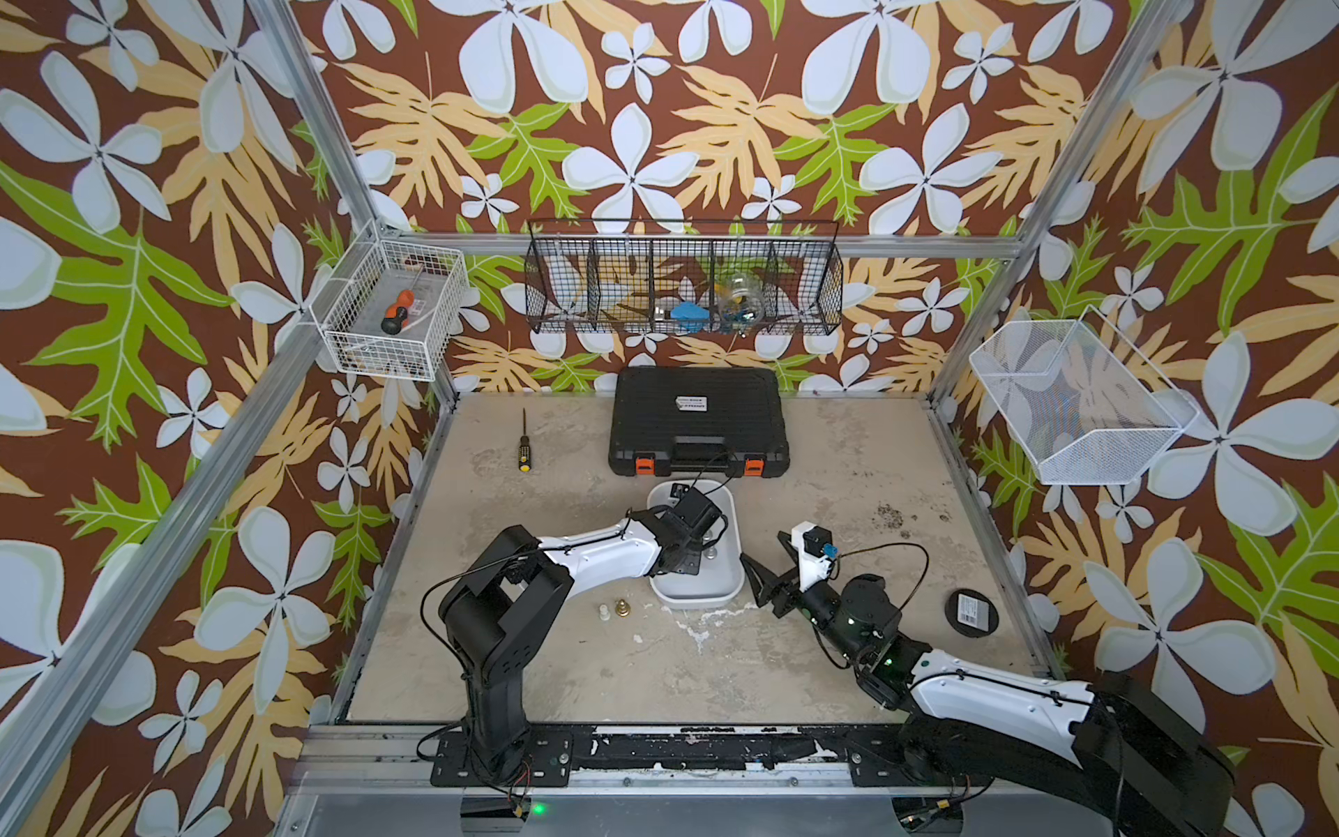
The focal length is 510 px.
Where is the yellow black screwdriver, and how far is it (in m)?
(524, 446), 1.112 m
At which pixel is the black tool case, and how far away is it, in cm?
(675, 419), 110.3 cm
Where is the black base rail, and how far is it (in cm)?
(872, 755), 72.6 cm
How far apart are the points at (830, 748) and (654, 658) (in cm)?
29.8
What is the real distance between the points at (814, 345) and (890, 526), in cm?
43.2
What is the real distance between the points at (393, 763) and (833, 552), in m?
0.718
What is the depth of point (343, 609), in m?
0.873
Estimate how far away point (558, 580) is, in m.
0.486
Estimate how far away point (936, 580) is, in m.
0.944
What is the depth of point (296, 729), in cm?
75.8
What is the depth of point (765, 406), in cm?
111.7
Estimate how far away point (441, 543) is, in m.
0.997
